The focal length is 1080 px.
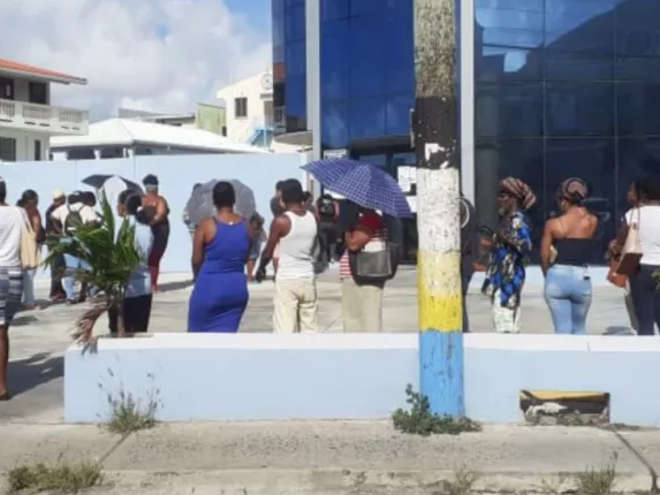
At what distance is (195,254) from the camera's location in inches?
310

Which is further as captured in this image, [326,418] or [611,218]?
[611,218]

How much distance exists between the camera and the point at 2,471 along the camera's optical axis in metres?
6.10

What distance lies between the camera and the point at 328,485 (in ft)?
19.3

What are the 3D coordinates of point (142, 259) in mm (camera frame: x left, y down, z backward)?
(1384, 89, -7981)

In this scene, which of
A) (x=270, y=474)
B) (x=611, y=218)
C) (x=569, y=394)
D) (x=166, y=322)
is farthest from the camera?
(x=611, y=218)

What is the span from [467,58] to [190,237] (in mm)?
5975

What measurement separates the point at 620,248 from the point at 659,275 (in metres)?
0.81

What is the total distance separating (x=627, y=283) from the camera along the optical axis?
8.82 m

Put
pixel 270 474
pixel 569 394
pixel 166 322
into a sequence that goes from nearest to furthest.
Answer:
pixel 270 474 → pixel 569 394 → pixel 166 322

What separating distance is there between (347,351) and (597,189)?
12.9 metres

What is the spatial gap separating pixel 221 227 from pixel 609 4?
13108 mm

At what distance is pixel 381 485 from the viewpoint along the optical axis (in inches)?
231

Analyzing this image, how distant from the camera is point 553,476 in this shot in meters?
5.86

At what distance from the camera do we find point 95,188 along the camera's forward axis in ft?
66.8

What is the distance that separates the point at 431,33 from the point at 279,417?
2.70 metres

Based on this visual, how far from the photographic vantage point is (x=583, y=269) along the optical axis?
812 centimetres

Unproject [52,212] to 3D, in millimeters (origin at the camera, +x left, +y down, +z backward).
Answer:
(3884, -491, -15175)

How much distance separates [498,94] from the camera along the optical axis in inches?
760

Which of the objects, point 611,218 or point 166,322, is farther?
point 611,218

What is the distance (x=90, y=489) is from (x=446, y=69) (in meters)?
3.33

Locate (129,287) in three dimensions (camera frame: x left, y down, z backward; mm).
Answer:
(1520, 302, -8208)

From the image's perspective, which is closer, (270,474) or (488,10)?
(270,474)
